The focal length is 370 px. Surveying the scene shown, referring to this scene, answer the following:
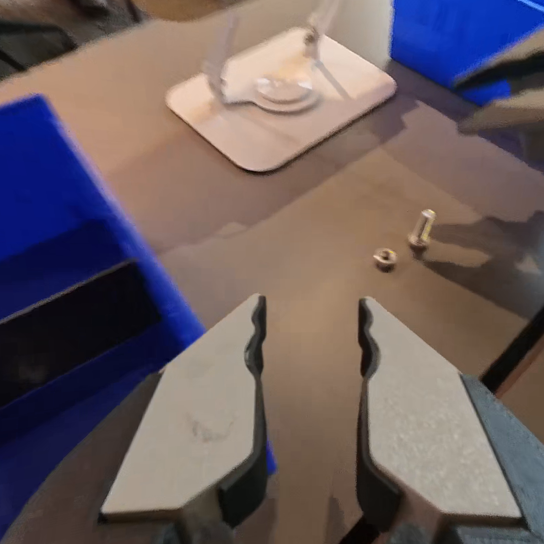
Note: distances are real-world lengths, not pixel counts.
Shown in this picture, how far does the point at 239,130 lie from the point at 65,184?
0.587ft

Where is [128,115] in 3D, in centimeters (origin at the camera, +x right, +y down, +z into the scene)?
(-14.9, -16.0, 45.5)

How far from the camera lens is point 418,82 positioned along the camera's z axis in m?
0.466

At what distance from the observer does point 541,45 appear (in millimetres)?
250

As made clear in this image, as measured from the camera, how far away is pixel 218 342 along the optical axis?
105mm

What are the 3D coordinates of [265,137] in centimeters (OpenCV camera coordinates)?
(-0.2, -13.4, 41.9)

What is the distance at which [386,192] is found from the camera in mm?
370

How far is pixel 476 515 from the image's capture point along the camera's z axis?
53 mm

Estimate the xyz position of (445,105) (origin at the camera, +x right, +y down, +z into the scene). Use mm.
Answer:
(203, -184, 439)

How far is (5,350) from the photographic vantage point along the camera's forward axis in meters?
0.238

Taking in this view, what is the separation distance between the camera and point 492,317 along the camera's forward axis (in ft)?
0.932

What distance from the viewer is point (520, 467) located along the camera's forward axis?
0.197 ft

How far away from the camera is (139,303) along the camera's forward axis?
0.273 meters
